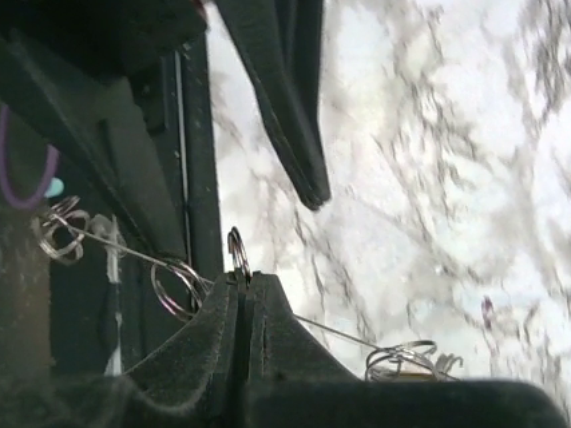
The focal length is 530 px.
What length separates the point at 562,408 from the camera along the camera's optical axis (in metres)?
0.394

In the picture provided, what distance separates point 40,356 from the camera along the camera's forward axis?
0.441m

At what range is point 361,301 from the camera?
42.7 cm

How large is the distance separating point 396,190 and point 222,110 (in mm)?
172

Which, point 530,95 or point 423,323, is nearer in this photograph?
point 423,323

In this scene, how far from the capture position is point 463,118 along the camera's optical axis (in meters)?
0.455

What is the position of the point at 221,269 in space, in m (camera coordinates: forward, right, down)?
(0.446, -0.055, 0.047)

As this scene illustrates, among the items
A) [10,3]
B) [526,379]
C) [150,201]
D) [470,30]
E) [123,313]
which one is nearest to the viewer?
[10,3]

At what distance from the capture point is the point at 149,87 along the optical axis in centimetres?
48.8

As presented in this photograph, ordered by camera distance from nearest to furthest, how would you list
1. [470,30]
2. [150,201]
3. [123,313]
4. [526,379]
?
[150,201], [526,379], [123,313], [470,30]

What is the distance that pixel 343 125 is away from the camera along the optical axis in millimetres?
464

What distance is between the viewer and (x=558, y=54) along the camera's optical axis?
46.0cm

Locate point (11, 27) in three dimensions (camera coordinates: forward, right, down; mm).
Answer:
(140, -74, -51)

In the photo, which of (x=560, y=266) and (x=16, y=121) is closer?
(x=560, y=266)

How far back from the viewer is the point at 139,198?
170 millimetres

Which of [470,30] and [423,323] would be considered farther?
[470,30]

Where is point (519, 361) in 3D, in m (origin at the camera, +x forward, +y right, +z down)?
(0.405, 0.180, 0.114)

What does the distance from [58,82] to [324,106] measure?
0.339m

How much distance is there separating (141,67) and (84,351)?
12.41 inches

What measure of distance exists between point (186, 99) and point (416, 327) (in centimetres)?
28.9

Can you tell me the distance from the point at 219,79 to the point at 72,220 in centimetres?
18.5

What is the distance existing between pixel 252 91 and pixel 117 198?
0.339m

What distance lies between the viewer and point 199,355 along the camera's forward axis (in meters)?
0.085
